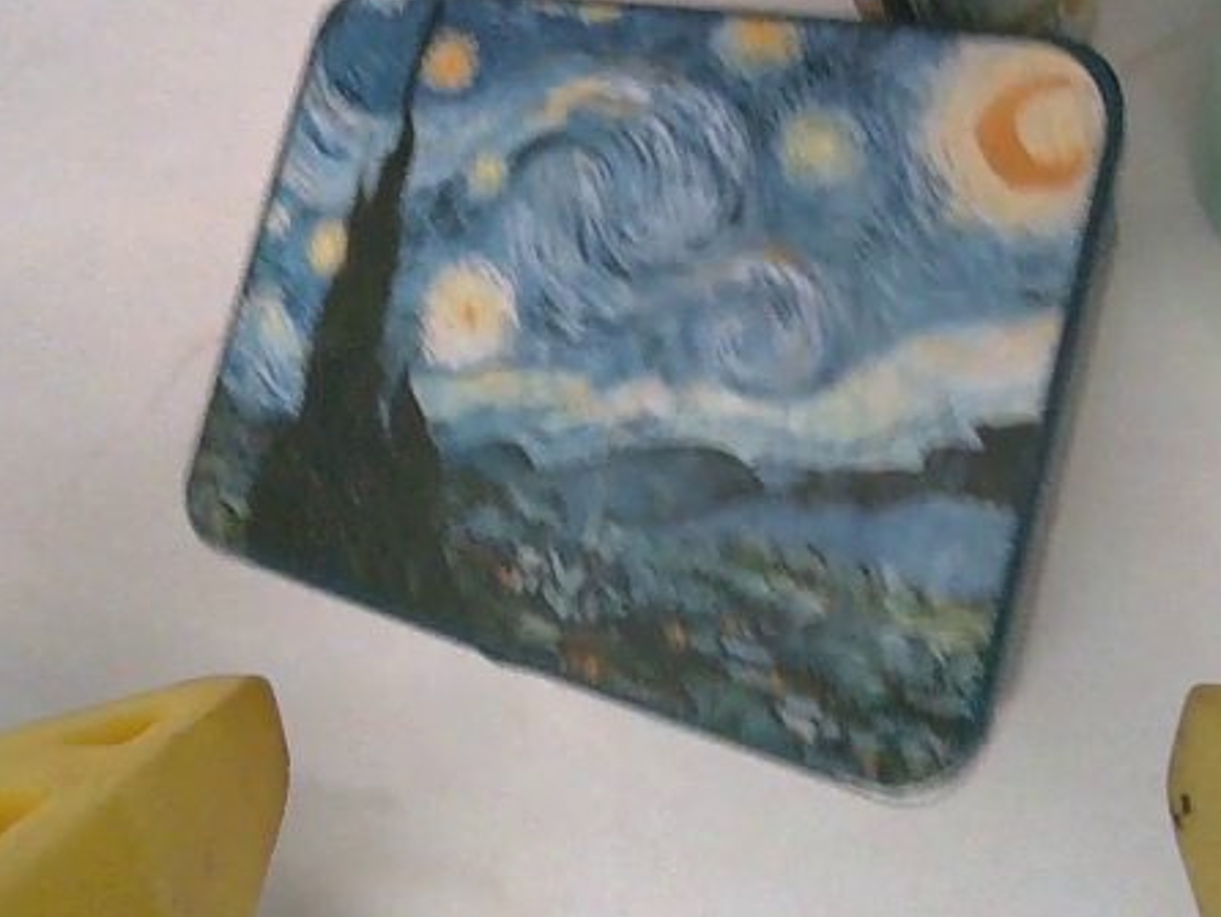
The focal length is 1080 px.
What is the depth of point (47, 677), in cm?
33.6
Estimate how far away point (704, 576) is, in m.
0.186
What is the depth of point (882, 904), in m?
0.236
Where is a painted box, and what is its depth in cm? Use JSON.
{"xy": [666, 379], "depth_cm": 19.5}
